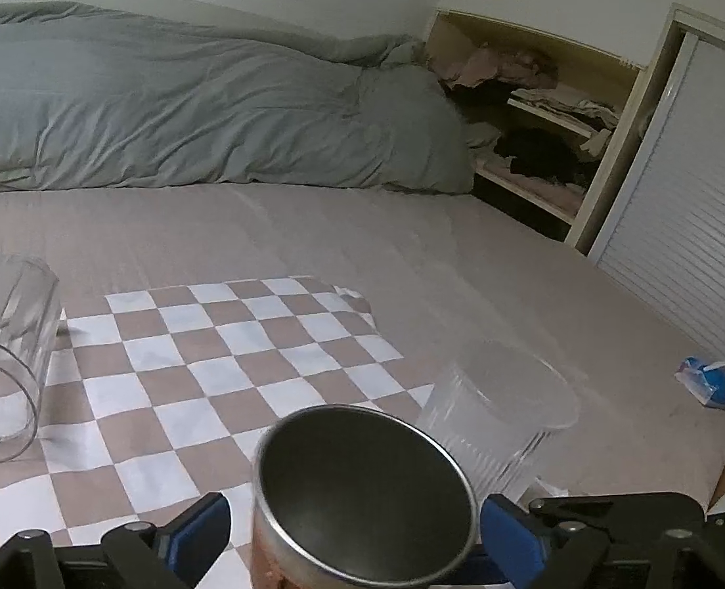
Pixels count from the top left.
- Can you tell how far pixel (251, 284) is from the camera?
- Roughly 0.479 metres from the viewpoint.
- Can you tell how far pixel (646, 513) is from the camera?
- Roughly 0.160 metres from the viewpoint.
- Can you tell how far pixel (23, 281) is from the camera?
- Roughly 0.255 metres from the viewpoint.
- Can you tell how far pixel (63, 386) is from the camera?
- Roughly 0.280 metres from the viewpoint.
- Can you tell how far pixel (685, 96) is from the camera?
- Roughly 1.080 metres from the viewpoint.
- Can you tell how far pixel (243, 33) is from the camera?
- Roughly 1.175 metres from the viewpoint.
